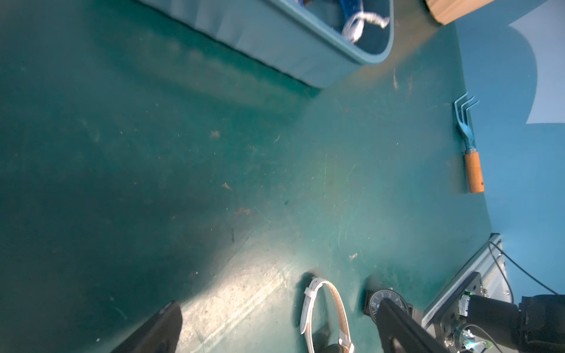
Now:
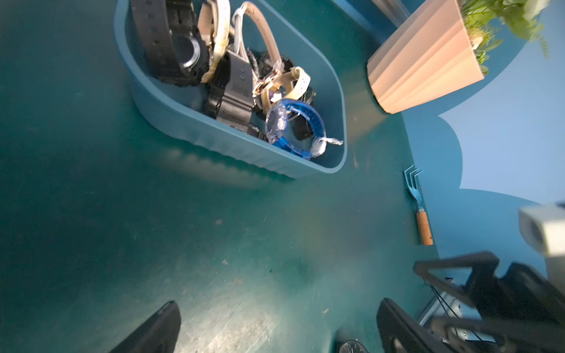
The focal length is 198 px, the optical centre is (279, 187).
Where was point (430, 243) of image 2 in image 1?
[480, 189]
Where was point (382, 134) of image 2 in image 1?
[430, 52]
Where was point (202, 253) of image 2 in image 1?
[195, 172]
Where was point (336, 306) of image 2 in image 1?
[366, 252]
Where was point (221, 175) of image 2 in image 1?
[216, 73]
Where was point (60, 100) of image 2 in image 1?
out of view
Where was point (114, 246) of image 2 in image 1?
[66, 149]
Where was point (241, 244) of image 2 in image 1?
[248, 167]
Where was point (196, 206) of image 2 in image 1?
[182, 110]
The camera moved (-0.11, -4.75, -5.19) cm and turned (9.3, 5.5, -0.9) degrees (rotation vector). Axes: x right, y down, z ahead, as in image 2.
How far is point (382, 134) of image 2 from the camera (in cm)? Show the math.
Match in image 1: (430, 52)
Lens distortion: small, but non-square pixels can throw off triangulation
Estimated depth ≈ 48.6 cm
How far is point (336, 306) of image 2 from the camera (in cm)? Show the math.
Match in image 1: (366, 252)
Lens distortion: small, but non-square pixels can throw off triangulation
Estimated depth ≈ 28.0 cm
